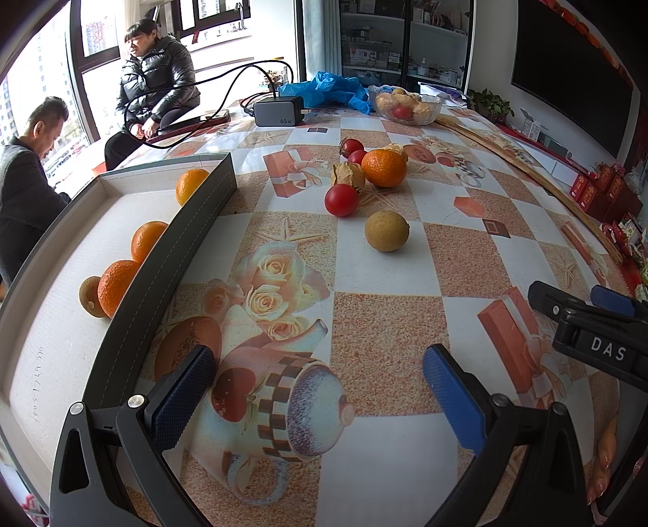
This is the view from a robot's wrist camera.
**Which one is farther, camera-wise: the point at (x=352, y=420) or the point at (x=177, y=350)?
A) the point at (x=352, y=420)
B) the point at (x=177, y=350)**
B

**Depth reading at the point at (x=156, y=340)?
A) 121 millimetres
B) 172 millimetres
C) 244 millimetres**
A

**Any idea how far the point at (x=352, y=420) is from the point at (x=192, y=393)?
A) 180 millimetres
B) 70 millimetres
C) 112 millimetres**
B

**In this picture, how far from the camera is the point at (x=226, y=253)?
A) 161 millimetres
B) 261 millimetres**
A

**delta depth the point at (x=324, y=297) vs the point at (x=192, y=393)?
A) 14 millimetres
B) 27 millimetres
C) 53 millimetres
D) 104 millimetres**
C

